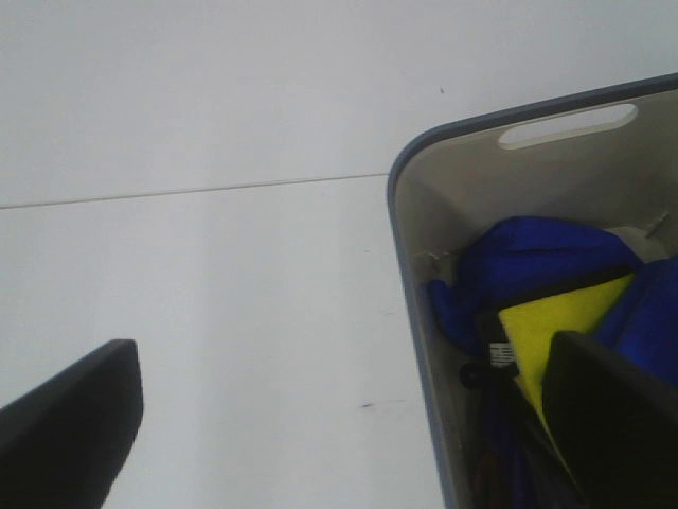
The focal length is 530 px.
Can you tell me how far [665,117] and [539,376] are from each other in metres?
0.202

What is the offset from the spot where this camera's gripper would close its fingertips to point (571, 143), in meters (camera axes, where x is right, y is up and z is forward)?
(0.164, 0.097, 0.257)

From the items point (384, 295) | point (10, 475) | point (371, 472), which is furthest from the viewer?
point (384, 295)

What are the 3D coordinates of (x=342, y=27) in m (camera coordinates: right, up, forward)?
(0.004, 0.254, 0.648)

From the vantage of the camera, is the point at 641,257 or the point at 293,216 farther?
the point at 293,216

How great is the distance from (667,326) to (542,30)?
14.67 inches

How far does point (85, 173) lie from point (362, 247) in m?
0.352

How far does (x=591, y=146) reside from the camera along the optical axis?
384 mm

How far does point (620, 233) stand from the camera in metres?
0.503

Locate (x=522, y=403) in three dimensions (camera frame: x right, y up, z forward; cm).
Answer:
(14.2, -12.9, 41.3)

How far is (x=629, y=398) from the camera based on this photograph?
0.288 feet

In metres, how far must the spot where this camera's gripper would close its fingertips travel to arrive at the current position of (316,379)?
0.402

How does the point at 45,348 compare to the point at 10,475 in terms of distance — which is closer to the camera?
the point at 10,475

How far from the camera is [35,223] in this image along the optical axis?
0.626 m

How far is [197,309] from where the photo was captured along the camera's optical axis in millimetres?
554

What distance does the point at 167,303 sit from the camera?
0.562 meters

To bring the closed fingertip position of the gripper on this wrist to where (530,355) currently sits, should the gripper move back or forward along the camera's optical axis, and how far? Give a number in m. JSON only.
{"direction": "forward", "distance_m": 0.286}

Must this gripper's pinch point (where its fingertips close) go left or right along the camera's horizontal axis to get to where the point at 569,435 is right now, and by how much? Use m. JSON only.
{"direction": "right", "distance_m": 0.046}

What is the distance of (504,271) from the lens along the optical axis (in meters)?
0.465

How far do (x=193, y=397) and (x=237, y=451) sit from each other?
6.9 centimetres

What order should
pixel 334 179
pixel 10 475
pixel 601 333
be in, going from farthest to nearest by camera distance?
1. pixel 334 179
2. pixel 601 333
3. pixel 10 475

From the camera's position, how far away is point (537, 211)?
1.526 feet

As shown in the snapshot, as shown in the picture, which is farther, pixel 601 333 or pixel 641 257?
pixel 641 257

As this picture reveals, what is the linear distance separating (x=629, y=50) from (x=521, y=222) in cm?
26.3

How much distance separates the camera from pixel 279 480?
48.3 cm

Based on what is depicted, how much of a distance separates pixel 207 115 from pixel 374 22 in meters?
0.230

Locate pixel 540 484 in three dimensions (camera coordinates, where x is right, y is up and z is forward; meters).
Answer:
(0.148, -0.182, 0.394)
